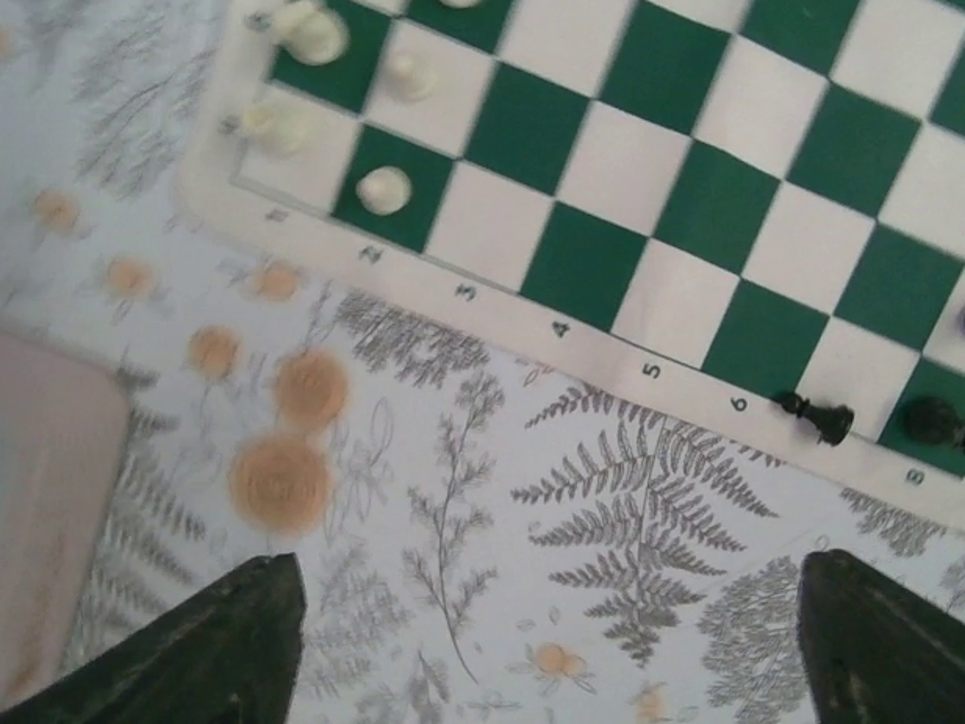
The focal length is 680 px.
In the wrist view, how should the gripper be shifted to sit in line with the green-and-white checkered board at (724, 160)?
2.5 inches to the right, 1.2 inches up.
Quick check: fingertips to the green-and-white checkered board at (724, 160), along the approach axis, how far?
6.8 inches.
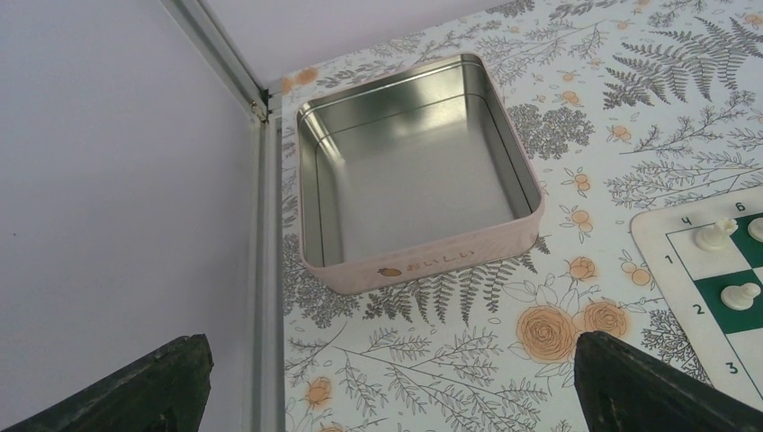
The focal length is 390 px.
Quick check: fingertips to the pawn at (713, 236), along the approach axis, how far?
6.5 inches.
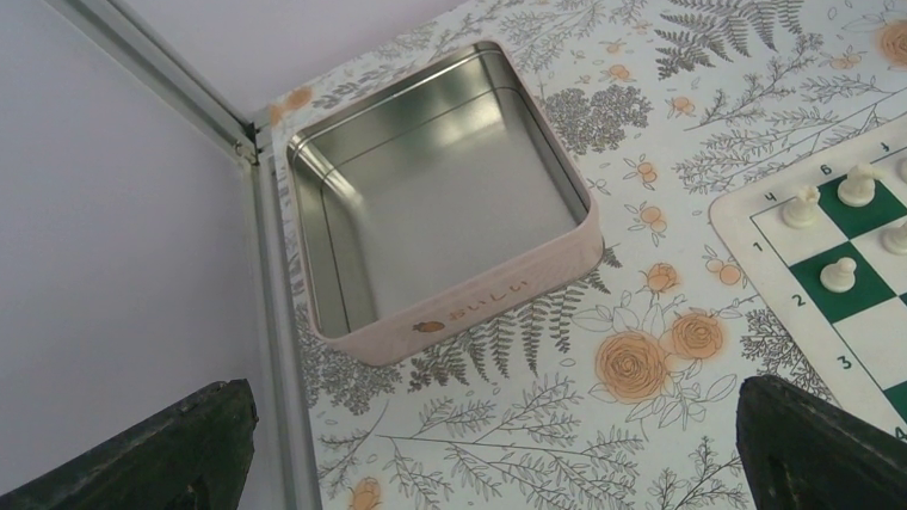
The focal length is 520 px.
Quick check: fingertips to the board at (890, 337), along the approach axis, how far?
5.7 inches.
